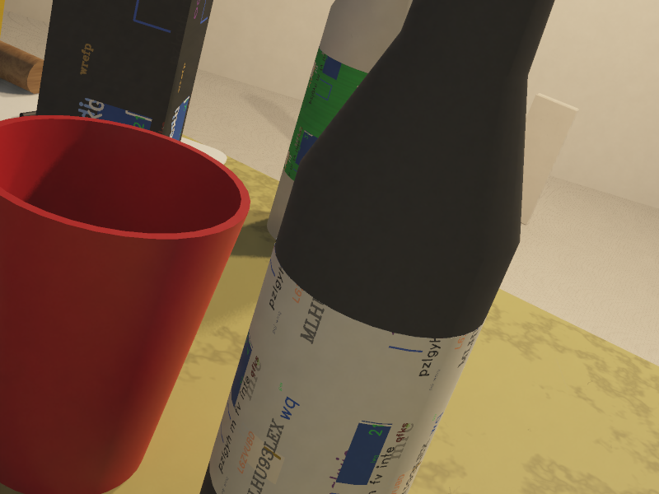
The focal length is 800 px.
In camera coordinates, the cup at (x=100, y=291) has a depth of 219 millimeters.
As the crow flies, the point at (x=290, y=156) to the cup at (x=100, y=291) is 267 millimeters.
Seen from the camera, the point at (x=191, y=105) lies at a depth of 3050 millimeters.
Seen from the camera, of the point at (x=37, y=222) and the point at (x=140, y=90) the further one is the point at (x=140, y=90).
